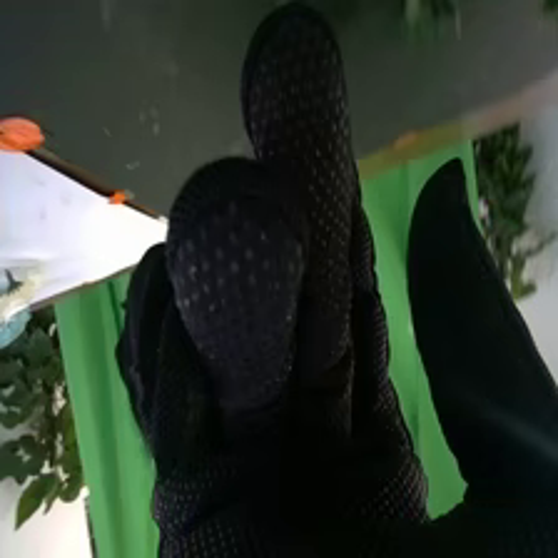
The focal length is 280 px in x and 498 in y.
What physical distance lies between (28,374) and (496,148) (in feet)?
13.736

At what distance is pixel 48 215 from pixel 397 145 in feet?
1.165

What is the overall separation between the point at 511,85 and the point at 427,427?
3.424 ft

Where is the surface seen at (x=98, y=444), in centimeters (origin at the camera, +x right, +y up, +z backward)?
(-85.0, -43.7, -129.4)

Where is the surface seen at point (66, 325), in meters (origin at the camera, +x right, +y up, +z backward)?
(-0.992, -0.124, -1.283)

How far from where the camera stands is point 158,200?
0.238 m

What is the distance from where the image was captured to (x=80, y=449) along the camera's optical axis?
128.5 cm

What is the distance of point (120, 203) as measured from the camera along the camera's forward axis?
0.702 feet

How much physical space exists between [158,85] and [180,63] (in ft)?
0.045

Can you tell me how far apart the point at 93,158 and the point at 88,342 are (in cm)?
140.3

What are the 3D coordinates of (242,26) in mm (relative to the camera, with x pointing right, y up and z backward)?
(-16, 58, -114)

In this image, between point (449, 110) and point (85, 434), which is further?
point (85, 434)

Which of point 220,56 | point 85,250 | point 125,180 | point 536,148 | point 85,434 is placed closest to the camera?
point 220,56

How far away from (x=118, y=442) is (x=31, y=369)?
182.3 cm

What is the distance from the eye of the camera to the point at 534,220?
94.95 inches

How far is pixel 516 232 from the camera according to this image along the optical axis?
7.928 feet

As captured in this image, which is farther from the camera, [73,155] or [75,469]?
[75,469]

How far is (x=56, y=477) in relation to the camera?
2.586 meters

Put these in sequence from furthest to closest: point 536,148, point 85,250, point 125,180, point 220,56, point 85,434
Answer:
point 536,148 > point 85,434 > point 85,250 > point 125,180 > point 220,56

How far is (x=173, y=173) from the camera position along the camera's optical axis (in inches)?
8.03

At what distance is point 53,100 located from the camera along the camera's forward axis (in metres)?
0.113

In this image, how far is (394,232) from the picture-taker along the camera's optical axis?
4.203 ft

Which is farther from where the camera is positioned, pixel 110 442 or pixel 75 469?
pixel 75 469
